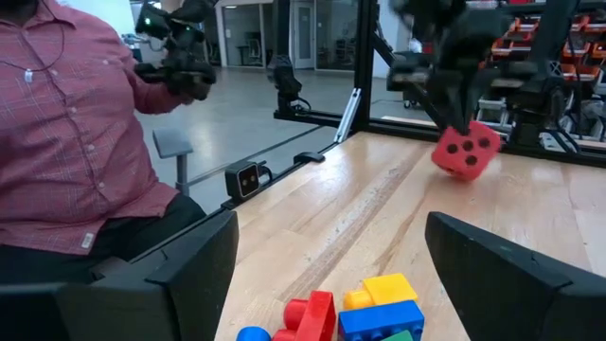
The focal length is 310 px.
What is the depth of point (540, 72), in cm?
56.0
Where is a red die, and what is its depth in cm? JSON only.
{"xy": [465, 151], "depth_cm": 49.1}
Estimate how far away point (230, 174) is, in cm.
45.0
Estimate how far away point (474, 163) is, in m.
0.490
